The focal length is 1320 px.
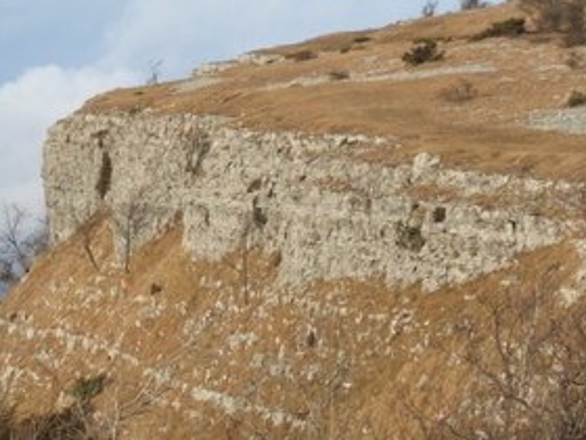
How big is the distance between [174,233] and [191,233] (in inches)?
170

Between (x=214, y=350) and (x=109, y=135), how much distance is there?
25974 mm

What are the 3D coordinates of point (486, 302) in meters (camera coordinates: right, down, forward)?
(6.25, 2.68, 43.48)

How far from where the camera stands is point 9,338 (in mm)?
69382

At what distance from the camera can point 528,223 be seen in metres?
44.4

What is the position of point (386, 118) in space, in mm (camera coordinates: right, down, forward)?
(4277, -4690, 61462)

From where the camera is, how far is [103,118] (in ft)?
256

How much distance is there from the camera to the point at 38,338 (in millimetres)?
66953

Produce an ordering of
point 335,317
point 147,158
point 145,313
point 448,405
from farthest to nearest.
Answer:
point 147,158, point 145,313, point 335,317, point 448,405

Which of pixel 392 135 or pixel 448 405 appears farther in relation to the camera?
pixel 392 135

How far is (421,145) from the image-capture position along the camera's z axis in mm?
53143

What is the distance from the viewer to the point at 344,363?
47.4 metres

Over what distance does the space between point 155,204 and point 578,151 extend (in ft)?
86.5

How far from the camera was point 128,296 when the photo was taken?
63708 mm

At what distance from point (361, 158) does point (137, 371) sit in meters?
13.3

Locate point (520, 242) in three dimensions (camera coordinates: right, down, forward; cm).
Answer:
(751, 73, 4455)

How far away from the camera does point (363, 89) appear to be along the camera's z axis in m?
72.7

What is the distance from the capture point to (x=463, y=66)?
7873 cm

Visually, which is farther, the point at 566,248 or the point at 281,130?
the point at 281,130

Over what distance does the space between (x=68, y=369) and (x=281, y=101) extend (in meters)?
17.9

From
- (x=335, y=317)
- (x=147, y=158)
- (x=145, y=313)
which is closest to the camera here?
(x=335, y=317)

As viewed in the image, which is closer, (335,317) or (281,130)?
(335,317)

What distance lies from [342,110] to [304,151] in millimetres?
6744
